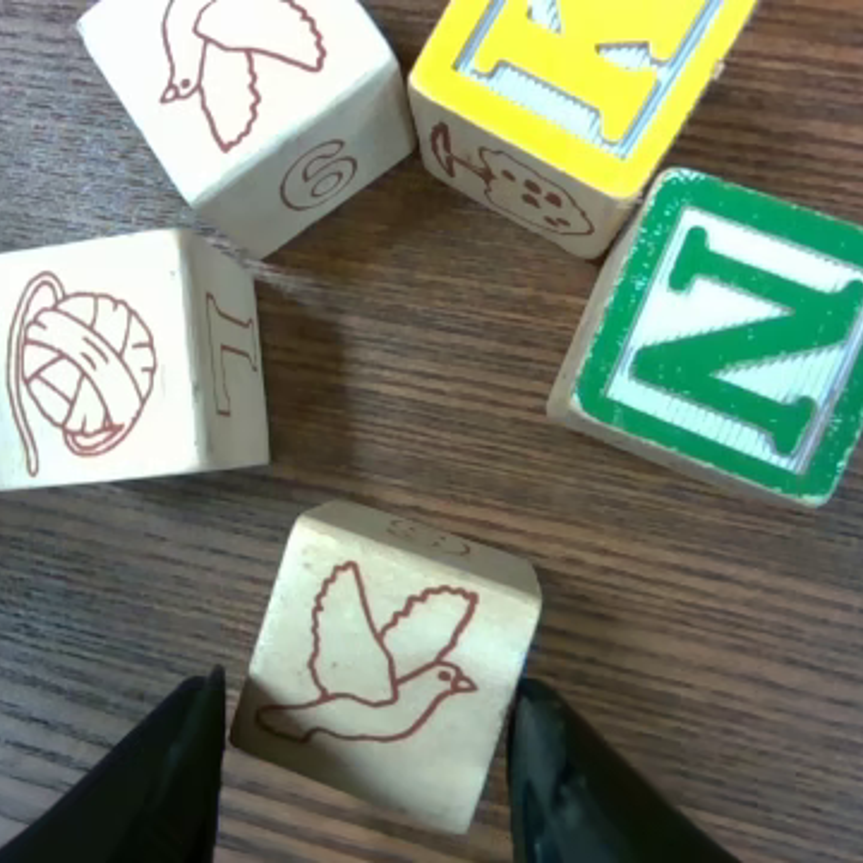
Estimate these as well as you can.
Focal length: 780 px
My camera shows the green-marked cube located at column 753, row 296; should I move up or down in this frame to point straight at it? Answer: Up
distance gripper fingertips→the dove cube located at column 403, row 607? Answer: 1.6 cm
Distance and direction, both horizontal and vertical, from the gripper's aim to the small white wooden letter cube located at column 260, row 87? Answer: 1.3 cm to the left, then 7.0 cm up
